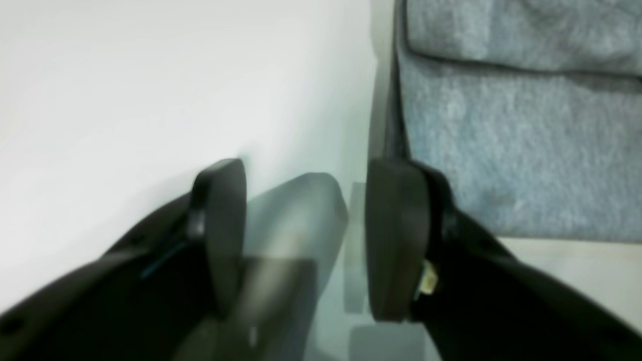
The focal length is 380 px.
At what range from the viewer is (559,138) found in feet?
0.563

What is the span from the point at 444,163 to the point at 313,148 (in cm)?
5.4

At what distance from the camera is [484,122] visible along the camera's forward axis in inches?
6.36

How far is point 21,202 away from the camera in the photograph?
0.125 meters

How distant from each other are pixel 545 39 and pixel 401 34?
0.057 meters

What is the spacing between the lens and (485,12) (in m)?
0.141

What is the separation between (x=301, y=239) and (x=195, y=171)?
0.165 ft

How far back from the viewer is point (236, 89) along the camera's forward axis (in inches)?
5.84

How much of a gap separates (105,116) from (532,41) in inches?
6.40

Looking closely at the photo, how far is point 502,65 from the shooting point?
0.160m

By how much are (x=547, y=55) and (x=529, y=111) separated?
2.4 cm

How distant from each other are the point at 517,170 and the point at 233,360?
14.4cm

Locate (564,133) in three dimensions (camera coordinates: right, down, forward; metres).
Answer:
(0.111, -0.021, 0.173)

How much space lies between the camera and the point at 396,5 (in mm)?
161

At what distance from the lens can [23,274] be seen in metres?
0.126

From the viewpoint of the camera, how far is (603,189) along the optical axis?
0.585ft

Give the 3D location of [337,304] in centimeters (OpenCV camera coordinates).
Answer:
(0.7, 5.4, 16.1)

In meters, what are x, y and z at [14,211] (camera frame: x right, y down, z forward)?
(-0.102, 0.011, 0.124)
